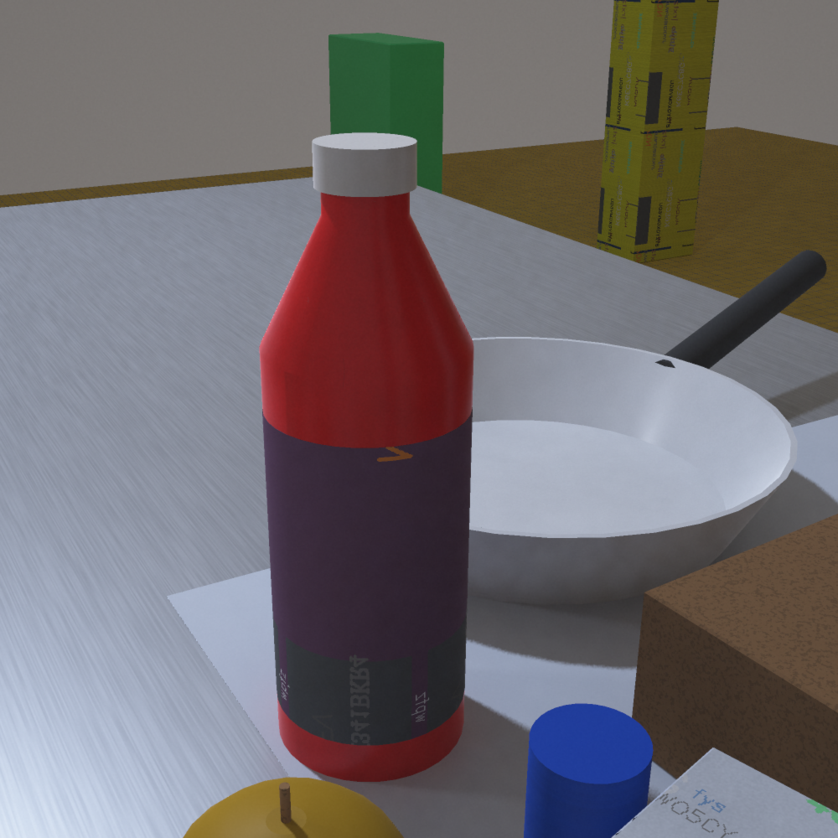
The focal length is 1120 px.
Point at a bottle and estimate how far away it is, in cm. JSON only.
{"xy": [368, 478], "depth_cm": 32.5}
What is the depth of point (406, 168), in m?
0.31
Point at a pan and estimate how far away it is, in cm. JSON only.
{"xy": [620, 456], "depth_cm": 59.6}
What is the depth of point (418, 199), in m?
1.22
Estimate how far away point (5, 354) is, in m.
0.75
